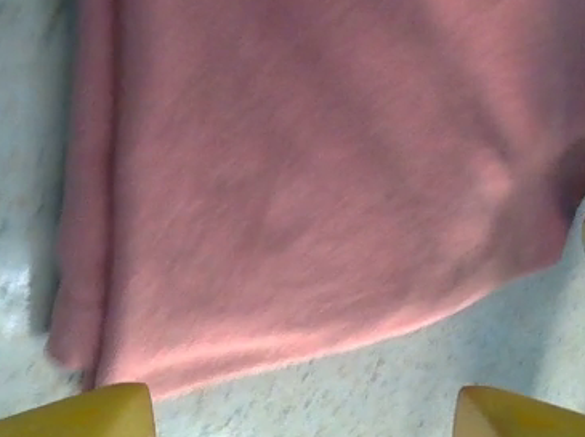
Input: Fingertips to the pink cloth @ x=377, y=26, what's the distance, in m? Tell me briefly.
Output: The straight-line distance between the gripper tips and the pink cloth @ x=377, y=26 is 0.118m.
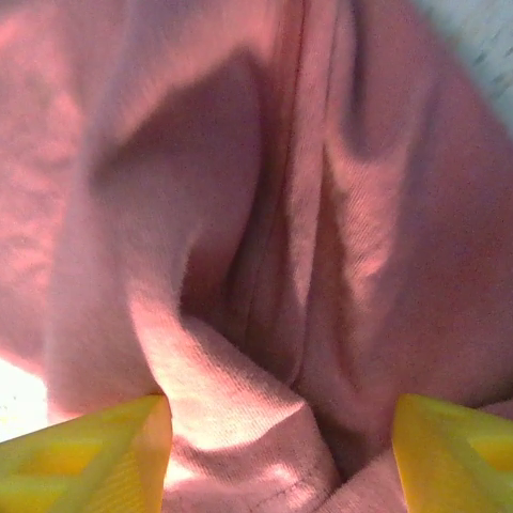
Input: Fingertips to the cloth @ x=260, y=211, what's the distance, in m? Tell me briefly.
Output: The straight-line distance between the gripper tips and the cloth @ x=260, y=211 is 0.060m.
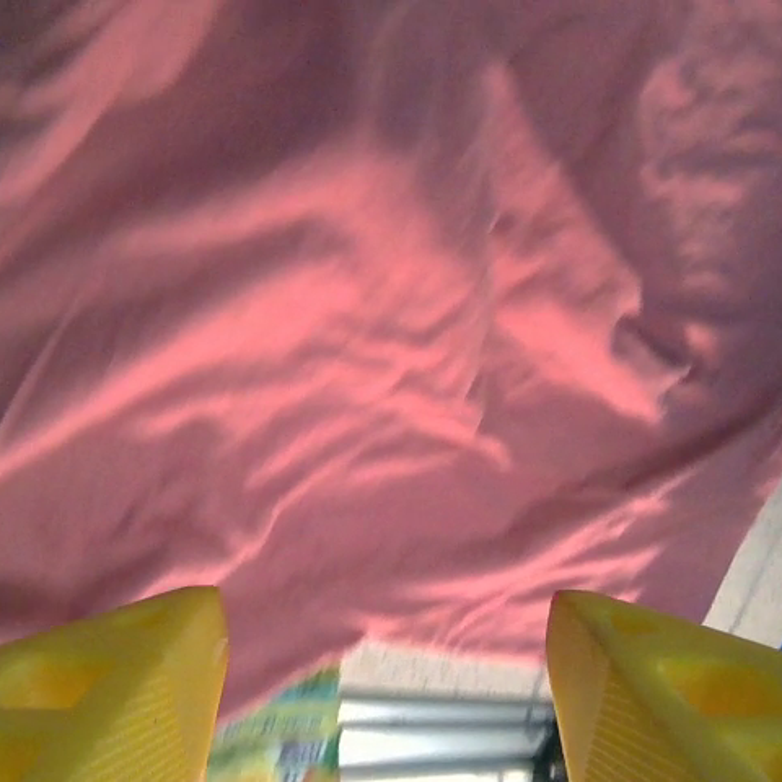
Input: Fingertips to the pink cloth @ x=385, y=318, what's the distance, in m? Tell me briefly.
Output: The straight-line distance between the gripper tips and the pink cloth @ x=385, y=318 is 0.202m.
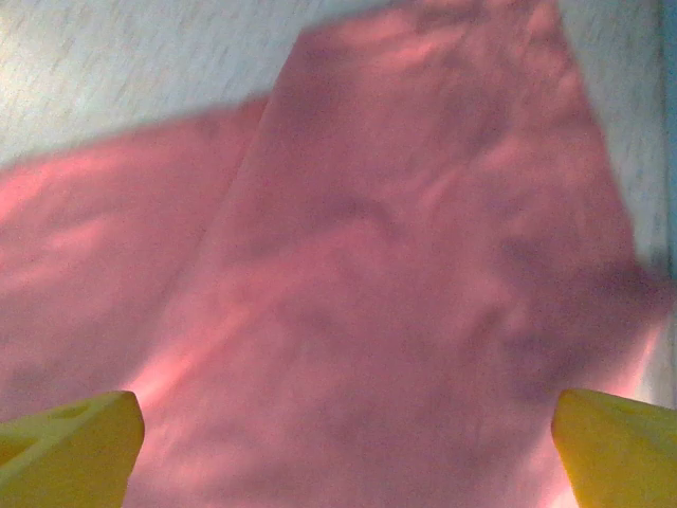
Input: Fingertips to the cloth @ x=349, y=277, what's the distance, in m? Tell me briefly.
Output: The straight-line distance between the gripper tips and the cloth @ x=349, y=277 is 0.122m.
